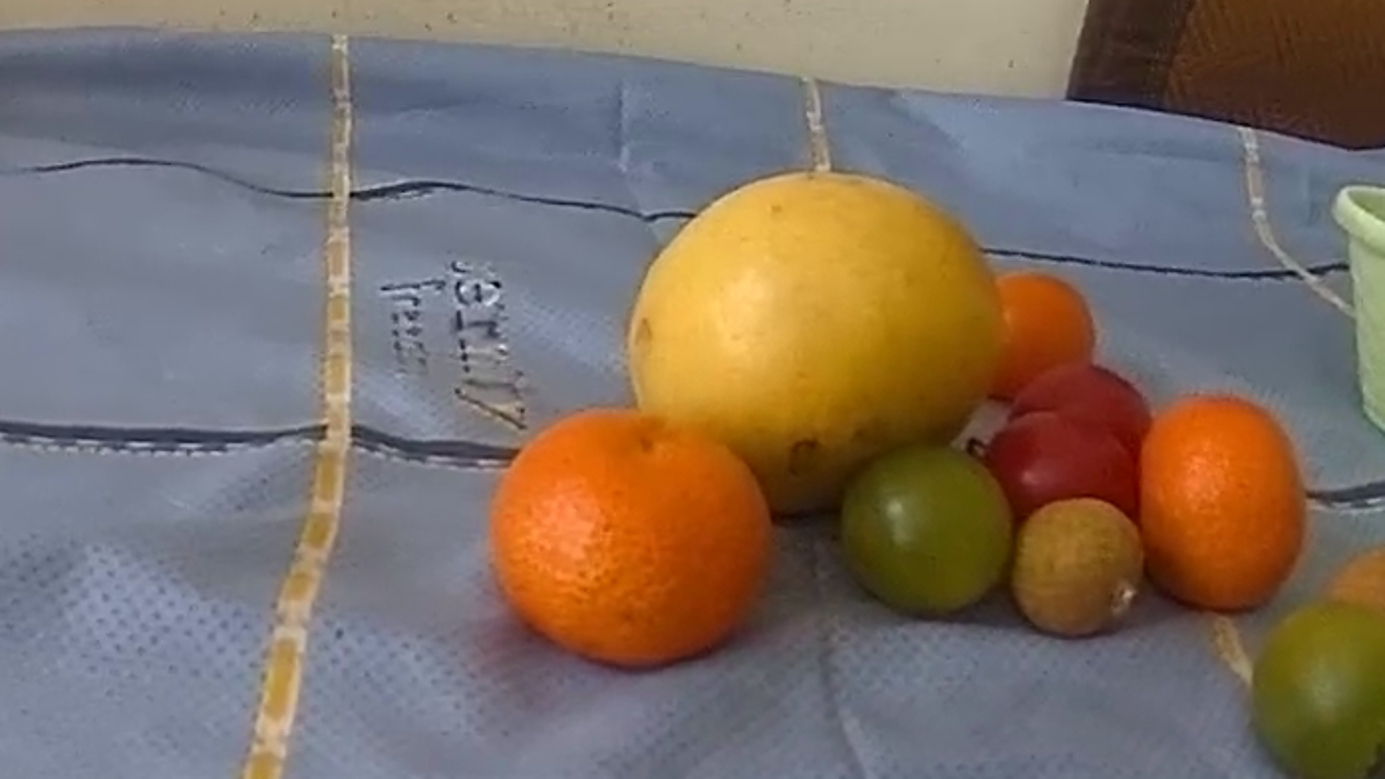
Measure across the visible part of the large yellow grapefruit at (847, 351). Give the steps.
Physical size: about 5.7 cm
Edge pixels: (685, 228), (954, 432)
Size in the image = sqrt((954 - 685)^2 + (432 - 228)^2) = 338 px
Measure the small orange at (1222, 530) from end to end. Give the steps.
Physical size: about 3.9 cm
Edge pixels: (1222, 394), (1222, 611)
Size in the image = 611 - 394 = 217 px
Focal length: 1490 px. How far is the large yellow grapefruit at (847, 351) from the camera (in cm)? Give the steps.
Distance = focal length * physical size / size in the image = 1490 * 5.7 / 338 = 25.1 cm
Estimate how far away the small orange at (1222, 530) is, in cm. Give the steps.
Distance = focal length * physical size / size in the image = 1490 * 3.9 / 217 = 26.8 cm
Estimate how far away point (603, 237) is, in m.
0.384
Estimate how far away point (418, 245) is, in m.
0.351
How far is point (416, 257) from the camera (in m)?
0.343
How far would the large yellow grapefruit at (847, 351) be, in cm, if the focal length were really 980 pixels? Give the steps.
Distance = focal length * physical size / size in the image = 980 * 5.7 / 338 = 16.5 cm
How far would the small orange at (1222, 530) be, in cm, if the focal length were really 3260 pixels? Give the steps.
Distance = focal length * physical size / size in the image = 3260 * 3.9 / 217 = 58.6 cm
